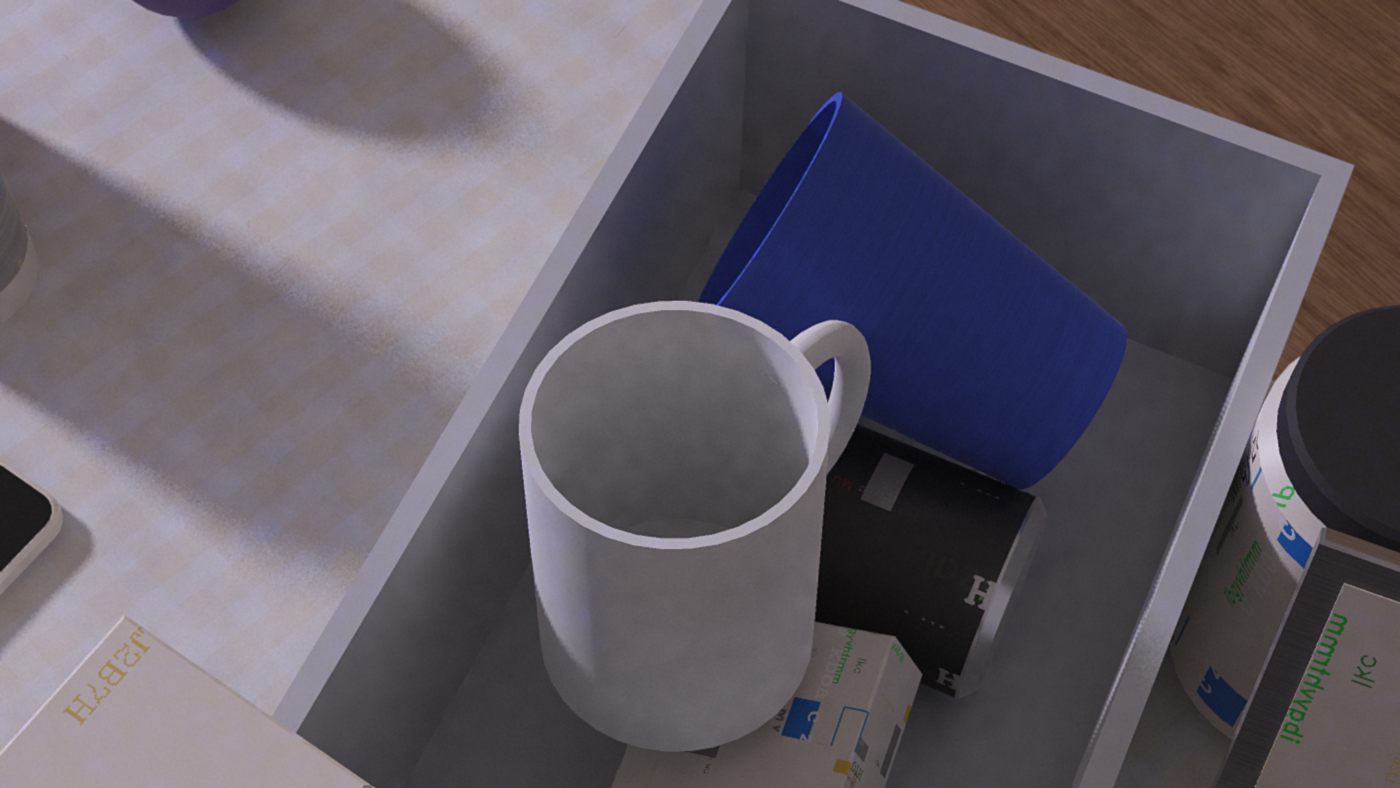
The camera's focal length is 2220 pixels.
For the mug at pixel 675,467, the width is 76 millimeters.
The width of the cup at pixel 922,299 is 62 millimeters.
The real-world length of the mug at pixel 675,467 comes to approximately 125 millimeters.
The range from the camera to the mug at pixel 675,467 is 637 millimeters.
